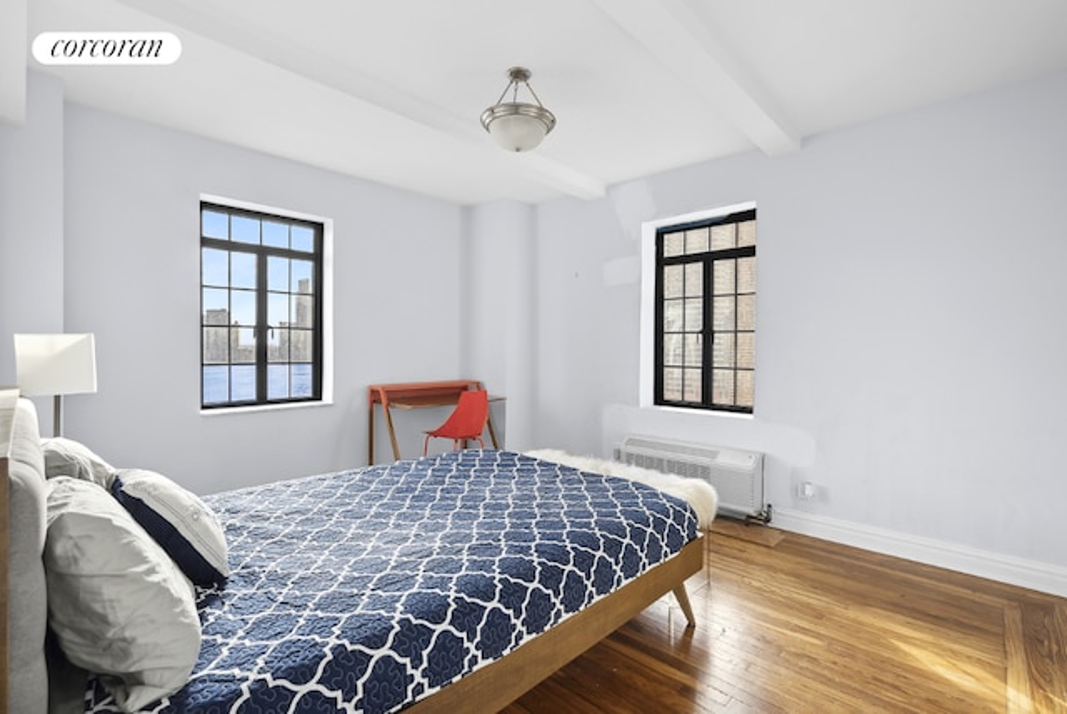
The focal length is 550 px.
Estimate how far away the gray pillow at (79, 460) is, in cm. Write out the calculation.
Edges: (43, 456), (116, 470)
Real size ≈ 22.0 cm
Size in pixels = √((116 − 43)² + (470 − 456)²) = 74 px
Depth = focal length × real size / size in pixels = 550 × 22.0 / 74 = 163.5 cm
